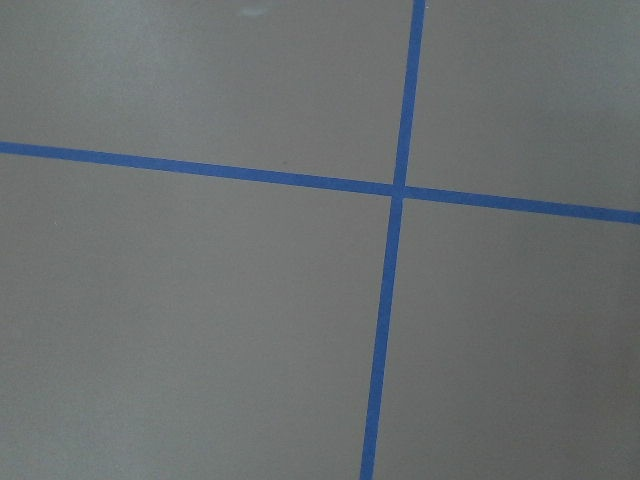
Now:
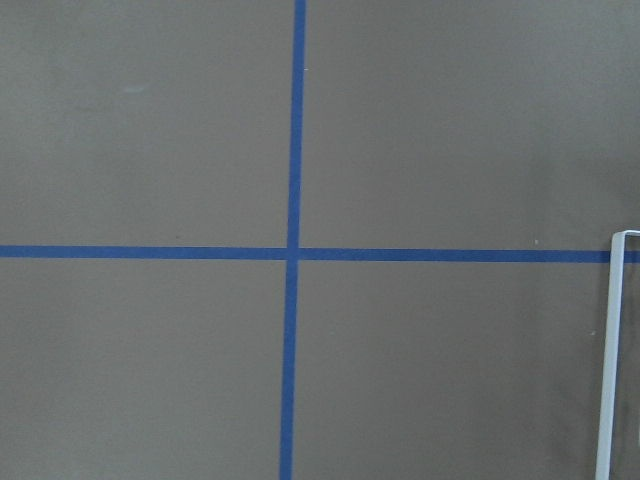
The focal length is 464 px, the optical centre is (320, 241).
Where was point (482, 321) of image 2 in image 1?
[586, 278]
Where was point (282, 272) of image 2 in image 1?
[386, 208]
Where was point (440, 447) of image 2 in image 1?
[530, 398]
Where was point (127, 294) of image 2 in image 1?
[230, 215]
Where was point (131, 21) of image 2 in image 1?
out of view
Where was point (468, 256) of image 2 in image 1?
[578, 211]
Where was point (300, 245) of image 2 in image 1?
[407, 183]
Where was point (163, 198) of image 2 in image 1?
[273, 123]
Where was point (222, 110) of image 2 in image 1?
[339, 40]
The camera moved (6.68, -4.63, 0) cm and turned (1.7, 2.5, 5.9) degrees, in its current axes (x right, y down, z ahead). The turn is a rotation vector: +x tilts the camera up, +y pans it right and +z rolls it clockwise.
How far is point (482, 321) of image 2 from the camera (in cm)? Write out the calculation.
Same point in image 1: (586, 278)
Lens distortion: small
Corrected for the turn = (586, 278) rotated by (-1.7, -2.5, -5.9) degrees = (563, 265)
Parallax in x = 563 - 482 = 81 px
Pixels from centre = 563 - 320 = 243 px
Depth = (focal length * move right - pixels from centre * move ahead) / parallax = (464 * 6.68 - 243 * 0) / 81 = (3099.52 - 0) / 81 = 3099.52 / 81 = 38.3 cm
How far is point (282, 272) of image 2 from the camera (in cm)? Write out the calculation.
Same point in image 1: (386, 208)
Lens distortion: small
Corrected for the turn = (386, 208) rotated by (-1.7, -2.5, -5.9) degrees = (362, 216)
Parallax in x = 362 - 282 = 80 px
Pixels from centre = 362 - 320 = 42 px
Depth = (focal length * move right - pixels from centre * move ahead) / parallax = (464 * 6.68 - 42 * 0) / 80 = (3099.52 - 0) / 80 = 3099.52 / 80 = 38.7 cm
